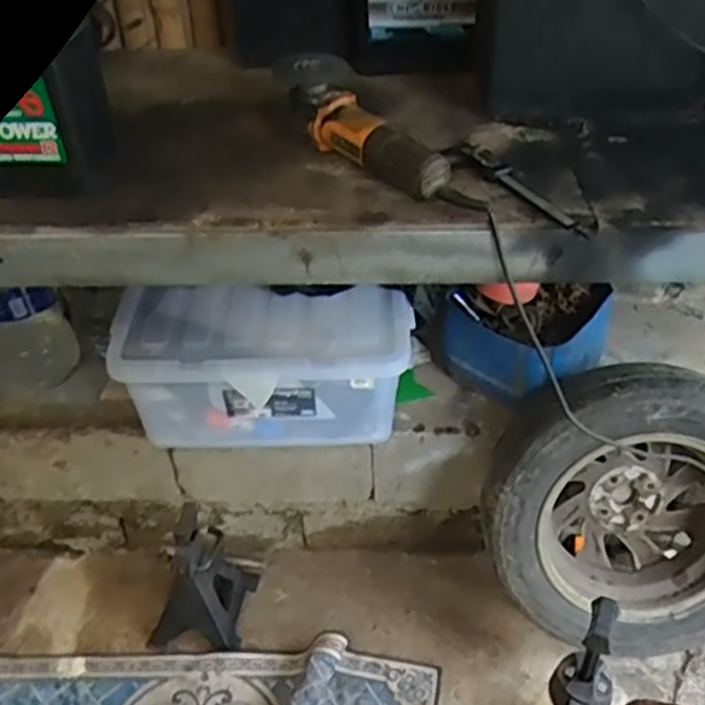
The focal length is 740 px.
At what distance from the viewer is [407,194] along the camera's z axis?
0.885m

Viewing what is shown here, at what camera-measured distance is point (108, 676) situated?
4.842 ft

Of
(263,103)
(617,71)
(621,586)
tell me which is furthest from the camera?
(621,586)

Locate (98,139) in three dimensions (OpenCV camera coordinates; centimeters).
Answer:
(-31.1, -26.1, 90.2)

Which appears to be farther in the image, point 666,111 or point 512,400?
point 512,400

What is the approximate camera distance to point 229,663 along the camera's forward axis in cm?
147.6

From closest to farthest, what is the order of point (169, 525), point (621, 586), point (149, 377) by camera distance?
point (149, 377) → point (621, 586) → point (169, 525)

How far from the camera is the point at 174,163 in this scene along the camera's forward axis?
95.1 centimetres

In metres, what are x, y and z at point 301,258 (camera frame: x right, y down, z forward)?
(-0.061, -0.111, 0.876)

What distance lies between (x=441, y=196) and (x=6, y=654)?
134.0 centimetres

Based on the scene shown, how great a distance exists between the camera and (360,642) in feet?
4.938

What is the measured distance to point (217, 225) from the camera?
859 millimetres

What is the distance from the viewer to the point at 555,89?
1.032m

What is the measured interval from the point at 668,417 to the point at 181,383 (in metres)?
0.836

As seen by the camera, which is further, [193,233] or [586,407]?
[586,407]

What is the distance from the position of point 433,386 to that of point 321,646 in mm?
564

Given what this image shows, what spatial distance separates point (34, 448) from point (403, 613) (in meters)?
0.851

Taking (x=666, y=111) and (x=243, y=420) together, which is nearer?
(x=666, y=111)

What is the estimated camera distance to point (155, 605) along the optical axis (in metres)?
1.588

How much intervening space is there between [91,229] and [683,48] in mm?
796

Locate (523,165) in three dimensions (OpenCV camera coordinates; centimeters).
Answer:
(21.4, -23.4, 92.3)

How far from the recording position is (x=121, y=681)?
1.463 metres

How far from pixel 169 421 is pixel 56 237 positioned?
574 mm
